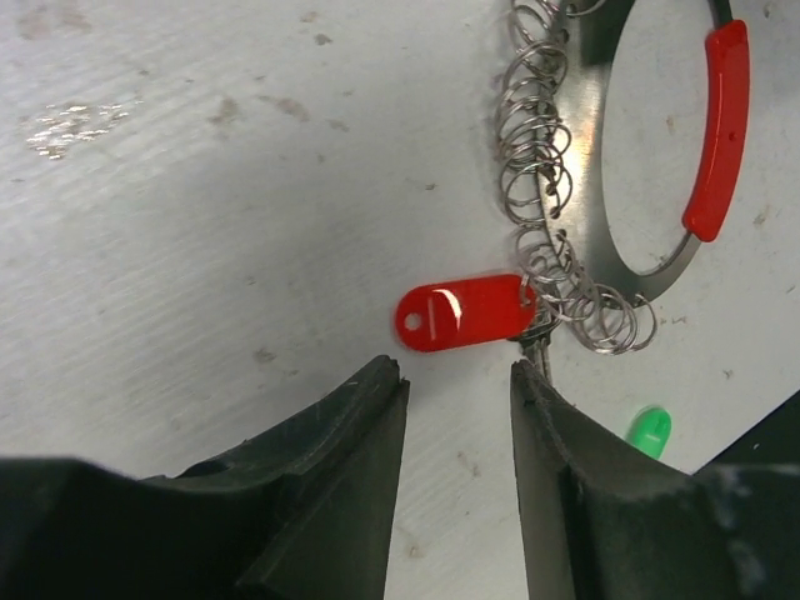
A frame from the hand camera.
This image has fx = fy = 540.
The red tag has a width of 0.9 in.
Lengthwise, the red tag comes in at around 2.0 in.
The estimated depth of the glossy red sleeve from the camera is 8.2 in.
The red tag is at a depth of 7.0 in.
